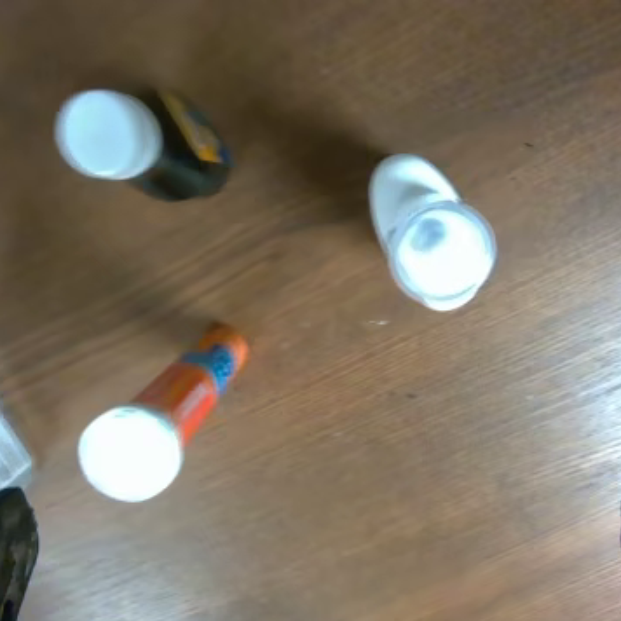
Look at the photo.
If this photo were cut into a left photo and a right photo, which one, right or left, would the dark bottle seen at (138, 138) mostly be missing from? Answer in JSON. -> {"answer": "right"}
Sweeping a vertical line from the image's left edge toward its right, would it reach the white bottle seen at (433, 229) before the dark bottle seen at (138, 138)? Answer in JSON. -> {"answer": "no"}
